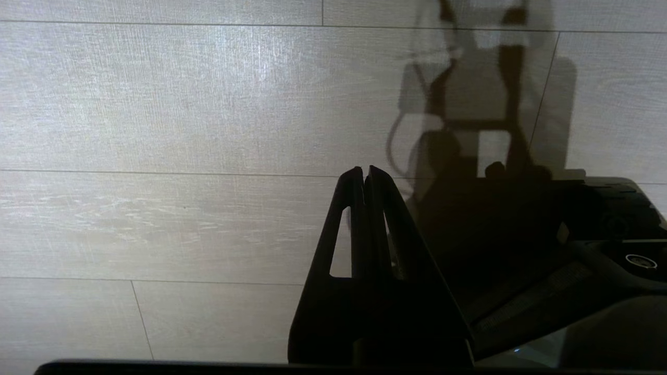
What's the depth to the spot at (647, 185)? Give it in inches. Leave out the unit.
19.0

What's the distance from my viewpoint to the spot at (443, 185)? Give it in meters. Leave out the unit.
0.488

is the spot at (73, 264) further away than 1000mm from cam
no

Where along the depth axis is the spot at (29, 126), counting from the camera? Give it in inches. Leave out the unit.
18.4

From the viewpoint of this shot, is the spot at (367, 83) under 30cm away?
no

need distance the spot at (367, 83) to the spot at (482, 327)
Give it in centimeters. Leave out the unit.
30.9

